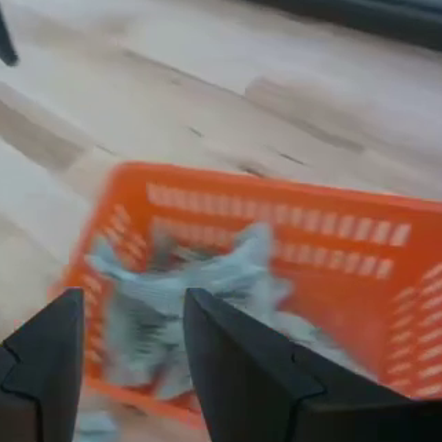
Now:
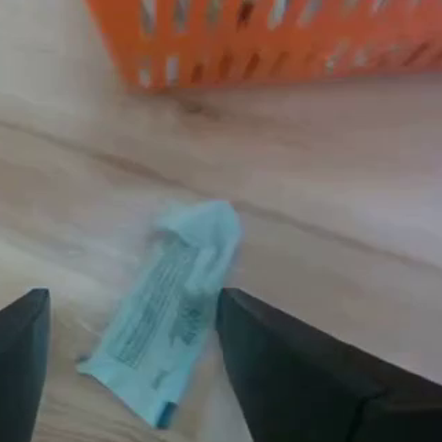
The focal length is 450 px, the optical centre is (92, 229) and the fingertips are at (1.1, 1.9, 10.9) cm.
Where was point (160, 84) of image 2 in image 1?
[111, 389]
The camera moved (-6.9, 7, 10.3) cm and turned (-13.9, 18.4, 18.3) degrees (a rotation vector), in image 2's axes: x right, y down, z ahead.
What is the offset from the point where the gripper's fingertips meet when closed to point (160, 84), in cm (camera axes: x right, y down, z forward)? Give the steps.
Same point in image 1: (111, 389)
Lens distortion: small
With the camera's turn undone = (111, 389) rotated by (13.9, -18.4, -18.3) degrees = (0, 286)
Disparity in y = 286 - 84 = 202 px
Pixels from centre = 286 - 229 = 57 px
Depth = (focal length * move down - pixels from centre * move ahead) / disparity = (450 * 7 - 57 * 10.3) / 202 = (3150 - 587.1) / 202 = 2562.9 / 202 = 12.7 cm
Right of the camera = (x - centre x) * depth / focal length = (160 - 92) * 12.7 / 450 = 1.9 cm
Down from the camera = (y - centre y) * depth / focal length = (84 - 229) * 12.7 / 450 = -4.1 cm
From the fingertips = (right, down, depth) - fingertips = (1.9, -4.1, 12.7) - (1.1, 1.9, 10.9) = (0.8, -6.0, 1.8) cm
If I closed now, would that point be between the fingertips? no
